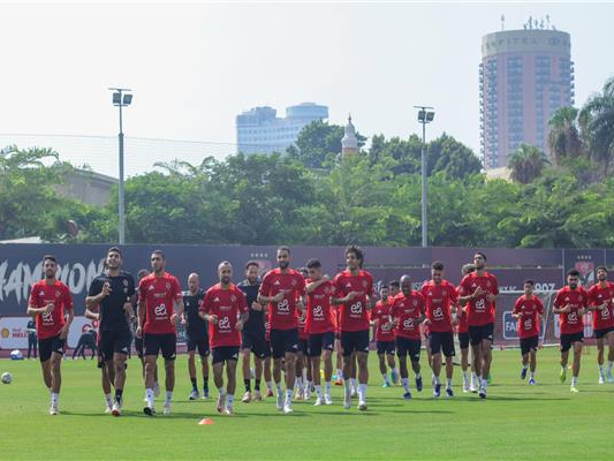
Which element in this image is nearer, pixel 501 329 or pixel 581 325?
pixel 581 325

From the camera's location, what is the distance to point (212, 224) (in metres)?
75.2

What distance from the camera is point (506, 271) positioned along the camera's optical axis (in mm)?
57693

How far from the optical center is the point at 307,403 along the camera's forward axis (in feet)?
79.4

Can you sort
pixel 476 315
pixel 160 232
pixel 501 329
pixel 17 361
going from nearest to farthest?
1. pixel 476 315
2. pixel 17 361
3. pixel 501 329
4. pixel 160 232

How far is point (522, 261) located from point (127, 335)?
39.7m

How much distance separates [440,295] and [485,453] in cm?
1045

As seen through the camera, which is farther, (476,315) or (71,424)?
(476,315)

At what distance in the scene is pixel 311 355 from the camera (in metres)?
22.8

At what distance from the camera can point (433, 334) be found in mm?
26125

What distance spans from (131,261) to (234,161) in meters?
29.8

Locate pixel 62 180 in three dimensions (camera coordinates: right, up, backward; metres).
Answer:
(-13.82, 2.84, -79.04)

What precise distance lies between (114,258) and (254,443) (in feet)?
16.7

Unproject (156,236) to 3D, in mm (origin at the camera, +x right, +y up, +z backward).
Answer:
(-8086, -340, -74809)

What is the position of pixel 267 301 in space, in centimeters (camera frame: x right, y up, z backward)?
(-62, -112, -2205)

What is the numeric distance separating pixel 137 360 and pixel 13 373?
10038 mm

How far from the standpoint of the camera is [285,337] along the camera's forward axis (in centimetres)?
2257

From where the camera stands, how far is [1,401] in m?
25.4

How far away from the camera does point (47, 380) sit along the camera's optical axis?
2281 centimetres

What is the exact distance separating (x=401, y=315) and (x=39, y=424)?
8312mm

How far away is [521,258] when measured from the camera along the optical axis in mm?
59344

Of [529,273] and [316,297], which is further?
[529,273]

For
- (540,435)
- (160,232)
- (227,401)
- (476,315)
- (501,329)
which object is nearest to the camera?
(540,435)
